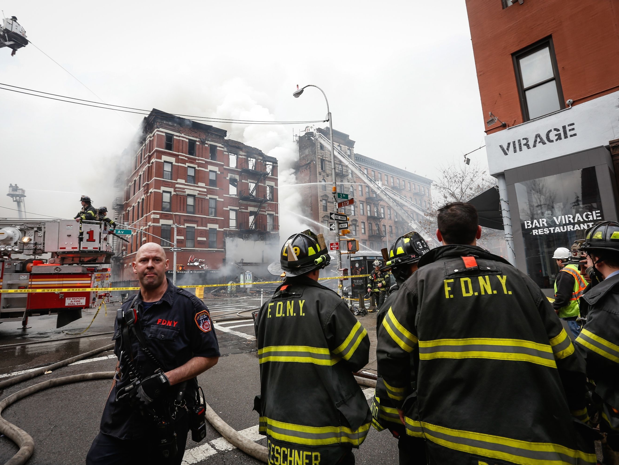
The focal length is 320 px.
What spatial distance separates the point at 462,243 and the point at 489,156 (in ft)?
25.2

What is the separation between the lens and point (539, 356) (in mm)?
1601

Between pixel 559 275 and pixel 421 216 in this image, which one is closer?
pixel 559 275

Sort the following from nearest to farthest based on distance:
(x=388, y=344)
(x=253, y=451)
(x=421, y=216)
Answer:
1. (x=388, y=344)
2. (x=253, y=451)
3. (x=421, y=216)

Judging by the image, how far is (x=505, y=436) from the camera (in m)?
1.57

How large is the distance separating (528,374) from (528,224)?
7.37 metres

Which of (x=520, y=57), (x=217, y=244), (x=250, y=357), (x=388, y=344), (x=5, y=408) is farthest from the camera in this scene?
(x=217, y=244)

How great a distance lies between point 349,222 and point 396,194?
1141 centimetres

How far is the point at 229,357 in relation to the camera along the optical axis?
6975 mm

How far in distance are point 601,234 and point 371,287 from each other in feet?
34.5

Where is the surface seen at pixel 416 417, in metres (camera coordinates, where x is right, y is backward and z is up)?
(0.65, -1.95, -1.13)

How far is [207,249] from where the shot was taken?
32761mm

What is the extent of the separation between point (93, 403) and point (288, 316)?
4086 millimetres

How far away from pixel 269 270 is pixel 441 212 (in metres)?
31.8

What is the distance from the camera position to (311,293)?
2262 mm

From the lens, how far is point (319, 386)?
204 cm

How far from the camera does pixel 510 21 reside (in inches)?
328

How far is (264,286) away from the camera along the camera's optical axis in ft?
109

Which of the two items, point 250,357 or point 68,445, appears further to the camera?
point 250,357

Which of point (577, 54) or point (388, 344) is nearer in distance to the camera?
point (388, 344)

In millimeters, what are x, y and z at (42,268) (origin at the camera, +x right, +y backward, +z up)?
(-7402, -9054, -1005)

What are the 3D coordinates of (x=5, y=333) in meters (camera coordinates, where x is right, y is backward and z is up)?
(-9.39, -10.11, -3.13)

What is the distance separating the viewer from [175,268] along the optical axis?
28.3 metres
